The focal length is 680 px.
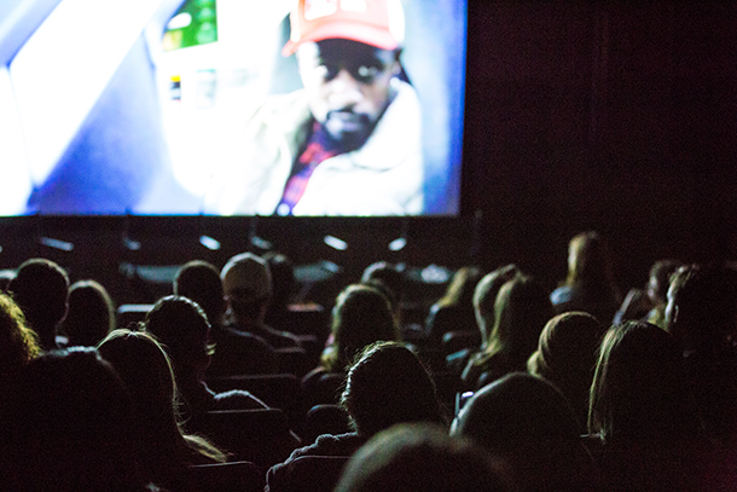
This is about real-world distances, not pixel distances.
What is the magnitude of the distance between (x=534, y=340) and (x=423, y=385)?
50.8 inches

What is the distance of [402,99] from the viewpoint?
21.4ft

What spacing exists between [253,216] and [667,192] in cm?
442

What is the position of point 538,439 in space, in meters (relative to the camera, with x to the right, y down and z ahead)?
(0.30, 0.35, 1.23)

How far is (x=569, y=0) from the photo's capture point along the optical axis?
710 cm

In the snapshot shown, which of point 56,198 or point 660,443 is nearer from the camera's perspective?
point 660,443

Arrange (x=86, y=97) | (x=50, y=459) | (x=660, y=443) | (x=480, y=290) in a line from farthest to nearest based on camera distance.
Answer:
(x=86, y=97) > (x=480, y=290) > (x=660, y=443) > (x=50, y=459)

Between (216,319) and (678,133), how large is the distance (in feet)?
20.1

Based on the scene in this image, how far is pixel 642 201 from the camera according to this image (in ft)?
24.1

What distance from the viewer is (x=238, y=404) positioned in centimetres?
223

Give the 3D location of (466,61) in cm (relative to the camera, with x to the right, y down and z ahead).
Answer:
(98, -183, 678)

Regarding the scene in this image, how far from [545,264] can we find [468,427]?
6253 mm

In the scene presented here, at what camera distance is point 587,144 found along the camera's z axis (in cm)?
727

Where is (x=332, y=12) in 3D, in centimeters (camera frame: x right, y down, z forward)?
(-32, -212, 620)

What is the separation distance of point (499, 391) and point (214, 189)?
5354mm

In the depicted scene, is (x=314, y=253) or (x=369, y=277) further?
(x=314, y=253)

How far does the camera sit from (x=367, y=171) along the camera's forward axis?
6496 mm

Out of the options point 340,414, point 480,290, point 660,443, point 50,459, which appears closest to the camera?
point 50,459

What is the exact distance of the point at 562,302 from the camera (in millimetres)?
4297

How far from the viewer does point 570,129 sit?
23.7 feet

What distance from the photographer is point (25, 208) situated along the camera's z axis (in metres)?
6.04

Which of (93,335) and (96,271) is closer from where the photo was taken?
(93,335)

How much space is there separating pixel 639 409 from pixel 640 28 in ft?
21.3
